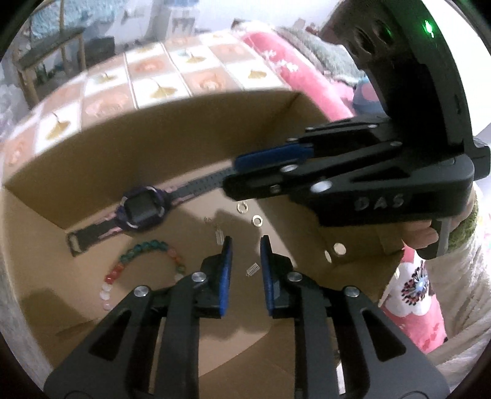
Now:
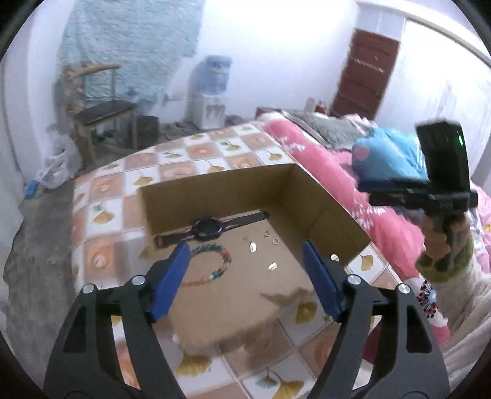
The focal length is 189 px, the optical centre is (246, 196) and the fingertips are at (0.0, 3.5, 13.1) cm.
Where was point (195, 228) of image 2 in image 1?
[121, 212]
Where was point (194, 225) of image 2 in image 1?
[119, 205]
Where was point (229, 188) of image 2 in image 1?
[184, 129]
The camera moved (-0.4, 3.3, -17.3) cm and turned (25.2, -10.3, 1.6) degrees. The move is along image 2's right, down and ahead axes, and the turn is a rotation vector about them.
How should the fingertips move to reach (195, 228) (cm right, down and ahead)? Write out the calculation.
In image 1: (121, 212)
Lens distortion: large, but it mostly cancels out here
With the camera's turn undone = (121, 212) rotated by (-25.2, 10.3, -1.6) degrees = (153, 302)
Disparity in y = 302 - 228 = 74 px
Pixels from centre = 302 - 196 = 106 px
Depth = (focal length * move down - pixels from centre * move ahead) / disparity = (189 * 3.3 - 106 * (-17.3)) / 74 = (623.7 - (-1833.8)) / 74 = 2457.5 / 74 = 33.2 cm
Right of the camera ≈ -9.3 cm
Down from the camera ≈ 5.9 cm
From the fingertips = (right, down, depth) - fingertips = (-9.3, 5.9, 33.2) - (0.0, 3.5, 13.1) = (-9.3, 2.4, 20.1) cm
Is that point where the fingertips would close? no
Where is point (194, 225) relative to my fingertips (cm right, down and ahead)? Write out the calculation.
In image 1: (119, 205)
Lens distortion: large, but it mostly cancels out here
With the camera's turn undone = (119, 205) rotated by (-25.2, 10.3, -1.6) degrees = (153, 294)
Disparity in y = 294 - 225 = 69 px
Pixels from centre = 294 - 196 = 98 px
Depth = (focal length * move down - pixels from centre * move ahead) / disparity = (189 * 3.3 - 98 * (-17.3)) / 69 = (623.7 - (-1695.4)) / 69 = 2319.1 / 69 = 33.6 cm
Right of the camera ≈ -9.6 cm
Down from the camera ≈ 5.3 cm
From the fingertips = (right, down, depth) - fingertips = (-9.6, 5.3, 33.6) - (0.0, 3.5, 13.1) = (-9.6, 1.8, 20.5) cm
Is that point where the fingertips would close? no
